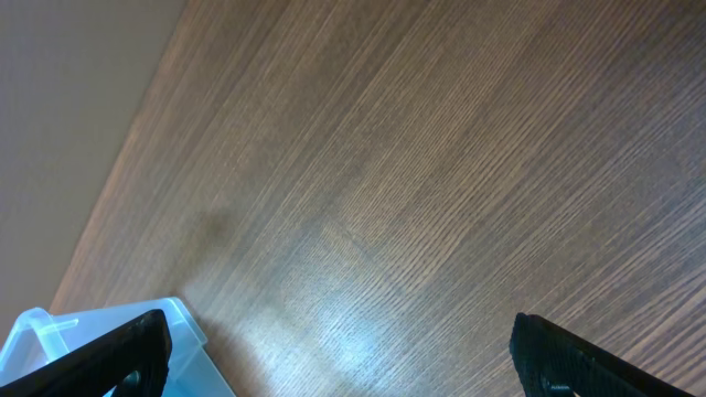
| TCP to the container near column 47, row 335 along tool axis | 13.7 centimetres |
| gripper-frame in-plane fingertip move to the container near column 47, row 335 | left by 24.1 centimetres / down by 14.7 centimetres |
